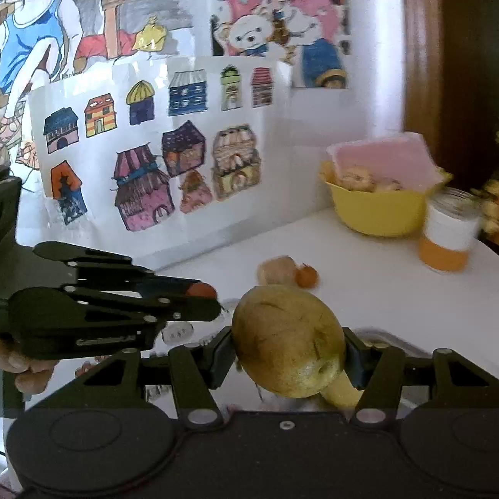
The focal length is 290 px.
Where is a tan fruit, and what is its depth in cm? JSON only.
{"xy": [289, 342], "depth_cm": 10.4}
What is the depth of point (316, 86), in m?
0.406
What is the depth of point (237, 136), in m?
0.373
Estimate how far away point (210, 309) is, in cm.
19.4
